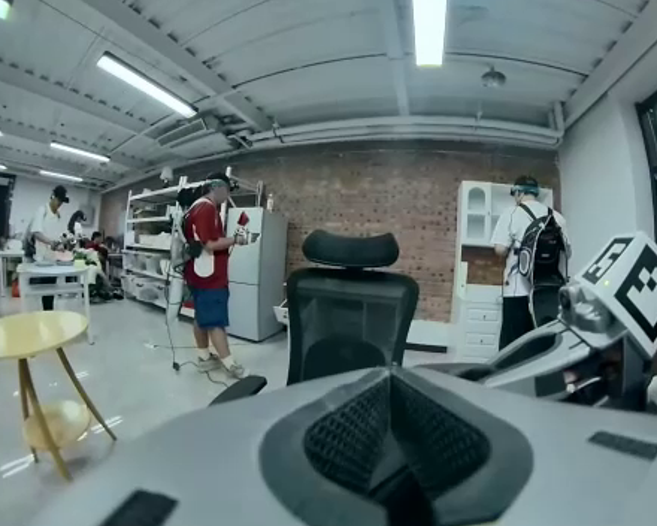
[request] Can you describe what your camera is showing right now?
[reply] A workshop-like room with a brick wall, an empty black office chair in front, a round yellow table on the left, and people standing near shelves, a fridge and a white cabinet.
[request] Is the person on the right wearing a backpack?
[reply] Yes, a black one.
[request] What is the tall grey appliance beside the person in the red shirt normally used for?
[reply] Keeping food cold
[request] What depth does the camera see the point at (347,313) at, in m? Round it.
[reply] 0.9 m
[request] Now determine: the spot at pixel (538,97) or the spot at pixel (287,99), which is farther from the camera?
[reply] the spot at pixel (287,99)
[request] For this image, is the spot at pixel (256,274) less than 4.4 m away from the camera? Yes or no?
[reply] yes
